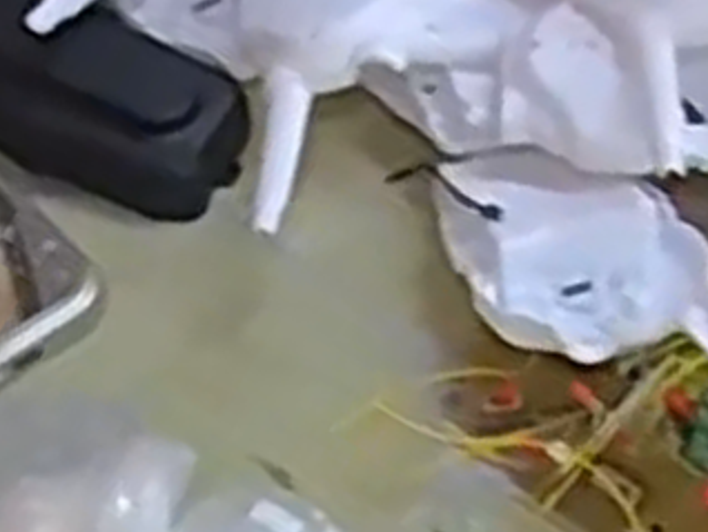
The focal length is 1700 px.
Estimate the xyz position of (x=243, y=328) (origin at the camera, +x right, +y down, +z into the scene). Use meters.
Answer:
(-0.031, 0.018, 0.496)

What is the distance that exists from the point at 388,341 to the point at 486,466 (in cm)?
5.1

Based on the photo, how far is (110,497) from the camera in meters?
0.397

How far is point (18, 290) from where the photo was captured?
1.626ft

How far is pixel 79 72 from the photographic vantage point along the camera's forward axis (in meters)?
0.512

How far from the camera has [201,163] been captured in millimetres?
522

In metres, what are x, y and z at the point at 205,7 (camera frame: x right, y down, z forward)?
(-0.048, -0.084, 0.577)

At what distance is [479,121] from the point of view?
0.500 m

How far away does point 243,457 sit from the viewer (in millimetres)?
468

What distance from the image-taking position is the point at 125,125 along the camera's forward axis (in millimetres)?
515

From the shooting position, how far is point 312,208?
1.709 ft

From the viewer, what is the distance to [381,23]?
510 mm

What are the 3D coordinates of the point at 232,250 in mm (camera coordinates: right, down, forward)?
(-36, -4, 515)

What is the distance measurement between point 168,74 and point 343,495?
0.142 m

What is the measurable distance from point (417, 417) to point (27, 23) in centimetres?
16.0

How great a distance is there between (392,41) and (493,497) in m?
0.144
